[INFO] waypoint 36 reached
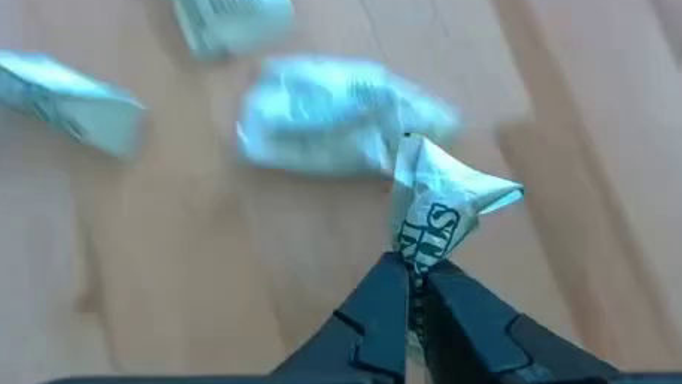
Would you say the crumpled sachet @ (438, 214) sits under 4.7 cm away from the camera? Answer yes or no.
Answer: No
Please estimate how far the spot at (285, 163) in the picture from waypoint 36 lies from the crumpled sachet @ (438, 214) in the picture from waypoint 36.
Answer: Approx. 4.8 cm
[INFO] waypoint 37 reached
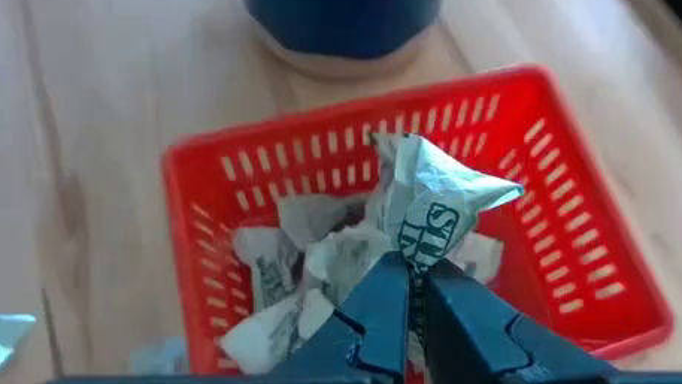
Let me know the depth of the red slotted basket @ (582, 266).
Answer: Approx. 18.4 cm
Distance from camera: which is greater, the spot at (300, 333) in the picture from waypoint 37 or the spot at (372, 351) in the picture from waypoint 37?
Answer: The spot at (300, 333) in the picture from waypoint 37
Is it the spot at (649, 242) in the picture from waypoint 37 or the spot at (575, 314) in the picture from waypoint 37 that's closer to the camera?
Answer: The spot at (575, 314) in the picture from waypoint 37
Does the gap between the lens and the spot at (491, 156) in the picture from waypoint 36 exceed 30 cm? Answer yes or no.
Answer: No
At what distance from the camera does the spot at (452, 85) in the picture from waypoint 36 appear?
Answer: Approx. 13.7 cm
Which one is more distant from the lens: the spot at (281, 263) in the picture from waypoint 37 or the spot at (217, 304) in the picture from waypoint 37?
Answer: The spot at (281, 263) in the picture from waypoint 37
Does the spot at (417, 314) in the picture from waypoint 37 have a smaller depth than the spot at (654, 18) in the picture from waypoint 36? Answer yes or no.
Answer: Yes
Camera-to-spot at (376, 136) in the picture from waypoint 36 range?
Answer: Approx. 12.7 cm
